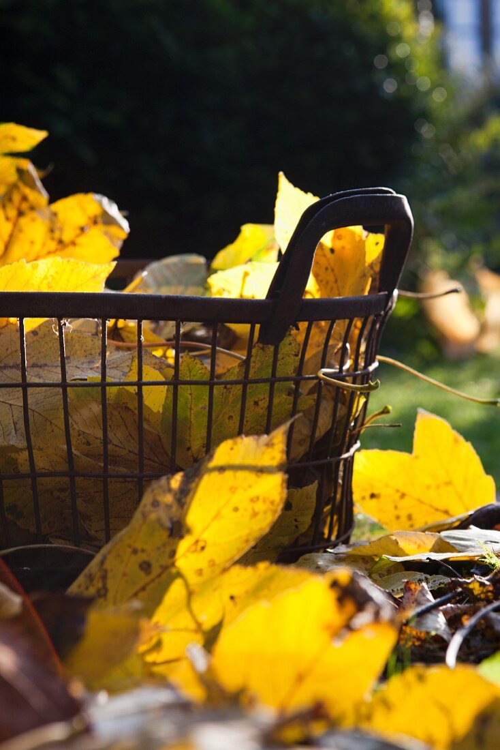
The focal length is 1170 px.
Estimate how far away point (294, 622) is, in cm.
51.1
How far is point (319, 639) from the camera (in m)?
0.512
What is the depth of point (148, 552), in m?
0.597
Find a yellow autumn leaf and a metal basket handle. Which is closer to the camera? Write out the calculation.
Yellow autumn leaf: at (192, 524), depth ≈ 59.7 cm
Metal basket handle: at (323, 223), depth ≈ 71.2 cm
Comparison: 59.7 < 71.2
Closer: yellow autumn leaf
